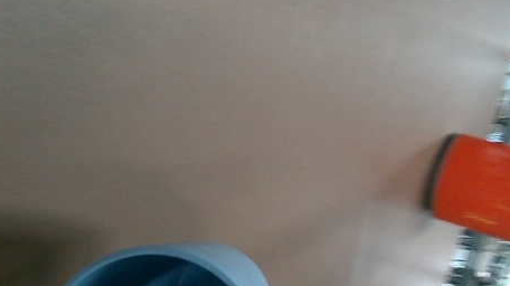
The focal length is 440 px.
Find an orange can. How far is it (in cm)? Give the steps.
Location: (489, 188)
Opposite edges: (478, 231), (504, 144)
Span in pixels = √((504 - 478)² + (231 - 144)²) = 91 px
Actual span ≈ 17.0 cm
Distance from the camera = focal length · actual span / span in pixels = 440 · 17.0 / 91 = 82.2 cm
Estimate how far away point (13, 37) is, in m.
0.196
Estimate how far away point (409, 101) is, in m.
0.623
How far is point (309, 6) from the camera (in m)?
0.367
